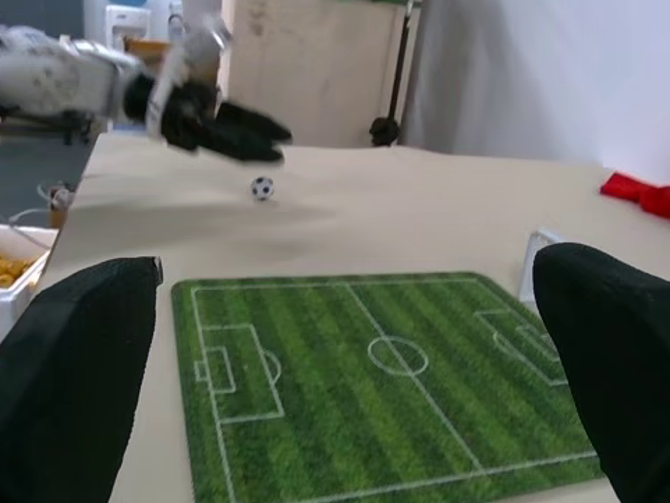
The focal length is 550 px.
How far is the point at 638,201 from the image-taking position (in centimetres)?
72.9

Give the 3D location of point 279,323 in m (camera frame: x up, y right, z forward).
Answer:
(-0.043, -0.033, 0.327)

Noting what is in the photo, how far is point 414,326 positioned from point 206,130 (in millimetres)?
239

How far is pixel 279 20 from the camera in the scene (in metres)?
1.14

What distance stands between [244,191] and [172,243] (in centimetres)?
14.9

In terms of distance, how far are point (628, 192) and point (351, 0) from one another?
0.73 m

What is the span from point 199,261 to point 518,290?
0.24 meters

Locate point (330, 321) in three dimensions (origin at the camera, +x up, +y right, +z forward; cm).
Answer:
(-4.2, -0.3, 33.8)

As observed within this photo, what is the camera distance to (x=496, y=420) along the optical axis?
0.27 meters

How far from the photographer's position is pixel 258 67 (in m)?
1.17

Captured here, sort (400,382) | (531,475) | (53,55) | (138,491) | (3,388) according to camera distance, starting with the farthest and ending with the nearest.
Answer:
(53,55) → (400,382) → (531,475) → (138,491) → (3,388)

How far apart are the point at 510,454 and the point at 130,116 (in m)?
0.40

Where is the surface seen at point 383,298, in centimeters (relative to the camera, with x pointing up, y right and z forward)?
(-3.2, 3.3, 37.3)

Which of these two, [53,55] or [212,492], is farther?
[53,55]

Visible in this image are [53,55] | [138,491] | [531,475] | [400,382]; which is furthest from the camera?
[53,55]

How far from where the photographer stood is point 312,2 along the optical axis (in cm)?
114.1

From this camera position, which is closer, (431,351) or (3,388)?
(3,388)

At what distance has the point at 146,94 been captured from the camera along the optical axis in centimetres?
45.9

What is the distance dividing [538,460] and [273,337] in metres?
0.15

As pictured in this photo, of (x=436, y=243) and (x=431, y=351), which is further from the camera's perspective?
(x=436, y=243)

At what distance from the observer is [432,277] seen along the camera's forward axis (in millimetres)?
415

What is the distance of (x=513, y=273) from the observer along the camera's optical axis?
44.2cm

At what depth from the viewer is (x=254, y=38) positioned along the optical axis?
1.14 metres
